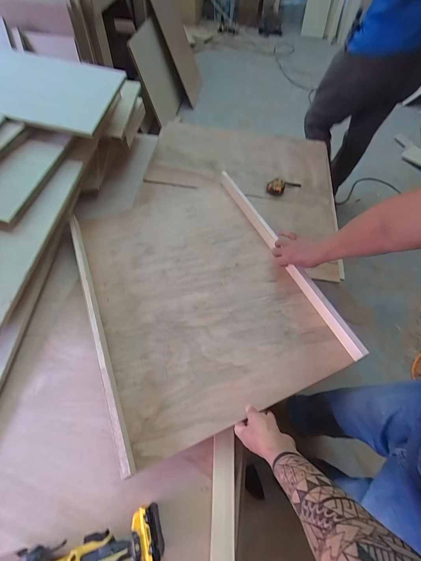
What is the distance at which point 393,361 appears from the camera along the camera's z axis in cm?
129.7

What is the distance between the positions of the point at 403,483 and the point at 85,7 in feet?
5.835

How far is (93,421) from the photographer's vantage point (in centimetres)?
65.2

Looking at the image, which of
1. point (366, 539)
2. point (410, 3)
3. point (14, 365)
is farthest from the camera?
point (410, 3)

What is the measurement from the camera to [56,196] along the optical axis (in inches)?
32.06

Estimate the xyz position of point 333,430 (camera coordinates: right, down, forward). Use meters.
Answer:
(0.397, 0.484, 0.861)

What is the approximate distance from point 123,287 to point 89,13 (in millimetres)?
1180

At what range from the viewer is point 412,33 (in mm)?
973

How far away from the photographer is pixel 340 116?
1362 millimetres

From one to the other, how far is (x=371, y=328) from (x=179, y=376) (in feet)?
3.932

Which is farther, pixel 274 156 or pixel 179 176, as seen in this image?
pixel 274 156

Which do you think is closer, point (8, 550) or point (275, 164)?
point (8, 550)

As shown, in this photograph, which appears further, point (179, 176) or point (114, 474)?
point (179, 176)

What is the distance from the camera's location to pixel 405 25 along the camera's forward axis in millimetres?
963

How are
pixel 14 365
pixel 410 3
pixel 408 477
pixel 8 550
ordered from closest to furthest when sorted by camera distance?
pixel 408 477 < pixel 8 550 < pixel 14 365 < pixel 410 3

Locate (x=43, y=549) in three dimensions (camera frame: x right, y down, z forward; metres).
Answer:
(-0.324, 0.523, 0.517)

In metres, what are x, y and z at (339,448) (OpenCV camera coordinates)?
(0.500, 0.652, 1.035)

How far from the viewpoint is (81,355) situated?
2.358ft

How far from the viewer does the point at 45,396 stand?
66.4 centimetres

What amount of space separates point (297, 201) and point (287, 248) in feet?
1.281

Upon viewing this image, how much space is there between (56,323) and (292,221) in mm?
868

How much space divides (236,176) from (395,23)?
0.859 metres

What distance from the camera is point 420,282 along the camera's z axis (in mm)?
1442
